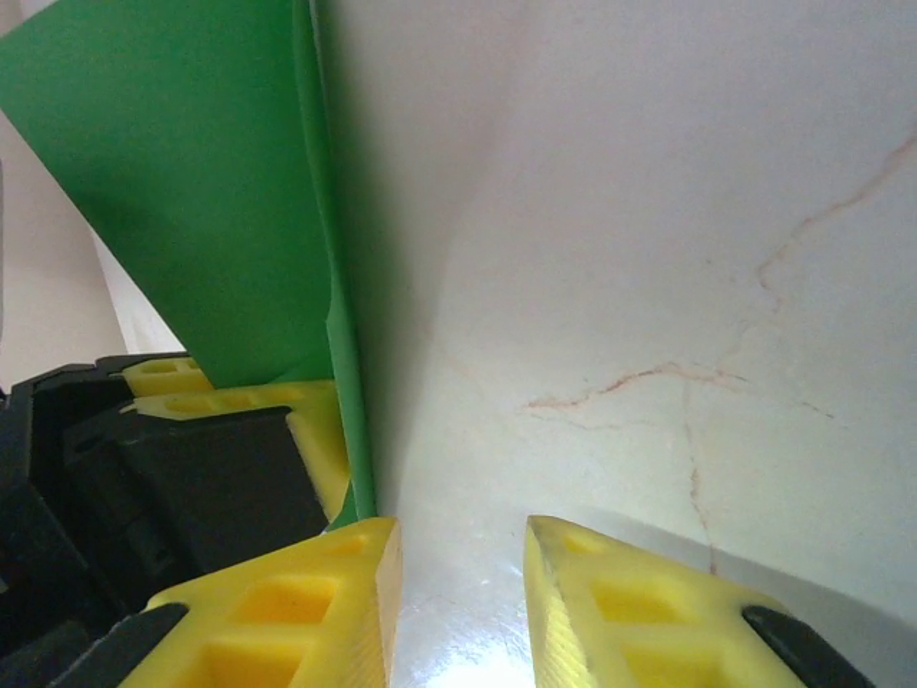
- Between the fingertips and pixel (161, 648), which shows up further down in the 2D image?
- pixel (161, 648)
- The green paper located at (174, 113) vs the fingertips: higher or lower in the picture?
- higher
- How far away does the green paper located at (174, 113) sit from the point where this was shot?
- 5.6 inches
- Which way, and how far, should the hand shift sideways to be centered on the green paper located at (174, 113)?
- 2.9 inches to the left
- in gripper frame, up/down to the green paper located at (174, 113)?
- 2.4 inches up
